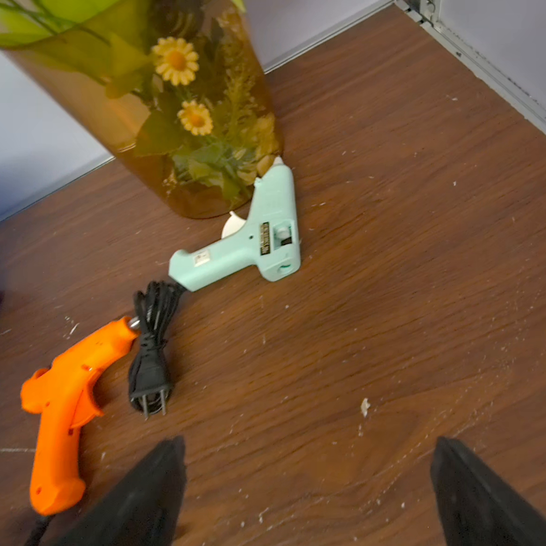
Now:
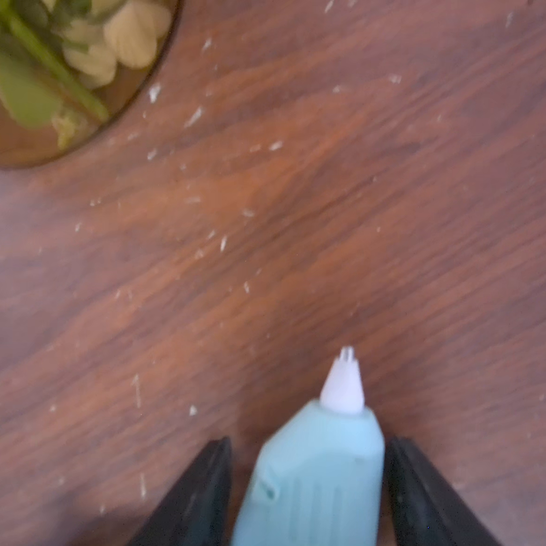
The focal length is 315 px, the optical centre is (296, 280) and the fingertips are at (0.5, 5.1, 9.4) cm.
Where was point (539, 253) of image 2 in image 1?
[430, 235]
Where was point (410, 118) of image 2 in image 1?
[377, 190]
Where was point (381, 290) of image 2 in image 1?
[367, 253]
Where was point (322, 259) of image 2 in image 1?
[342, 244]
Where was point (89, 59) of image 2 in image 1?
[248, 175]
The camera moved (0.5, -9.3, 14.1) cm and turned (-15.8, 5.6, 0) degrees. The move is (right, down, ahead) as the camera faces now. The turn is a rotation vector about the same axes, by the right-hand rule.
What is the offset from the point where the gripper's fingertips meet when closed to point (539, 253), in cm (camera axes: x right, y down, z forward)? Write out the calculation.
Match in image 1: (430, 235)
Lens distortion: small
With the camera's turn undone = (430, 235) rotated by (15.8, -5.6, 0) degrees = (404, 144)
Parallax in x = 404 - 539 = -135 px
Pixels from centre = 404 - 296 = 108 px
Depth = (focal length * move right - pixels from centre * move ahead) / parallax = (315 * 0.5 - 108 * 14.1) / (-135) = (157.5 - 1522.8) / (-135) = -1365.3 / (-135) = 10.1 cm
Right of the camera = (x - centre x) * depth / focal length = (539 - 296) * 10.1 / 315 = 7.8 cm
Down from the camera = (y - centre y) * depth / focal length = (253 - 280) * 10.1 / 315 = -0.9 cm
Offset = (right, down, depth) - fingertips = (7.8, -0.9, 10.1) - (0.5, 5.1, 9.4) = (7.3, -6.0, 0.7) cm
Is that point where the fingertips would close? no
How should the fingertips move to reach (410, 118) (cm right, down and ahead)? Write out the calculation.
Match in image 1: (377, 190)
Lens distortion: small
With the camera's turn undone = (377, 190) rotated by (15.8, -5.6, 0) degrees = (353, 88)
Parallax in x = 353 - 410 = -57 px
Pixels from centre = 353 - 296 = 57 px
Depth = (focal length * move right - pixels from centre * move ahead) / parallax = (315 * 0.5 - 57 * 14.1) / (-57) = (157.5 - 803.7) / (-57) = -646.2 / (-57) = 11.3 cm
Right of the camera ≈ 4.1 cm
Down from the camera ≈ -5.4 cm
Offset = (right, down, depth) - fingertips = (4.1, -5.4, 11.3) - (0.5, 5.1, 9.4) = (3.6, -10.5, 1.9) cm
Is that point where the fingertips would close? no
